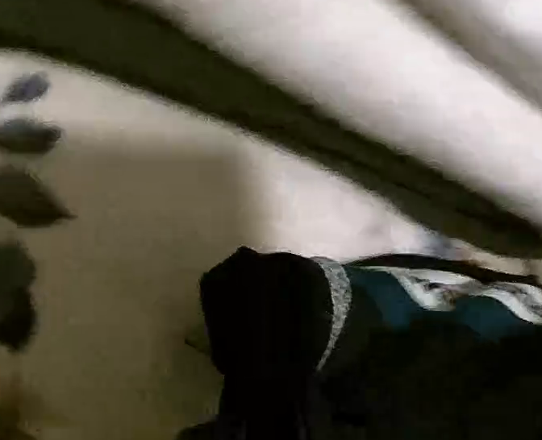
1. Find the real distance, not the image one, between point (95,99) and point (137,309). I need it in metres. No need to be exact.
The distance is about 0.07 metres.
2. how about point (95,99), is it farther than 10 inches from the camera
No
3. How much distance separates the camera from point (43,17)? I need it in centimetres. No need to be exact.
Depth: 14 centimetres.
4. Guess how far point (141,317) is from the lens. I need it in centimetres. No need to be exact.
It's about 15 centimetres away.
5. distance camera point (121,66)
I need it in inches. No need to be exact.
Approximately 6 inches.
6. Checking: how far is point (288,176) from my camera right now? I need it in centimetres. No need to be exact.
Depth: 20 centimetres.
